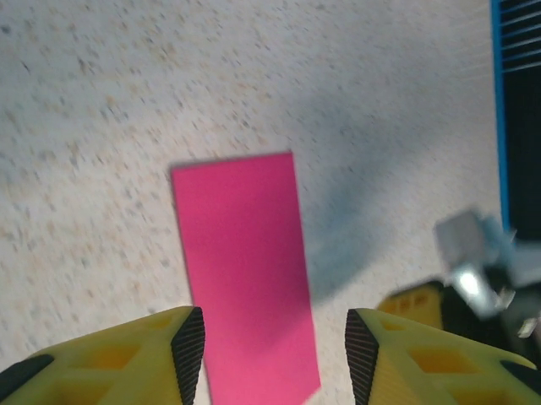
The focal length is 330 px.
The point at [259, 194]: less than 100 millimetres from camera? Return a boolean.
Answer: false
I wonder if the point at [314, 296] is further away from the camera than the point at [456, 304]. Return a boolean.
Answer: true
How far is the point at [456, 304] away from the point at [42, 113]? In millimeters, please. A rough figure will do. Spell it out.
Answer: two hundred fifty millimetres
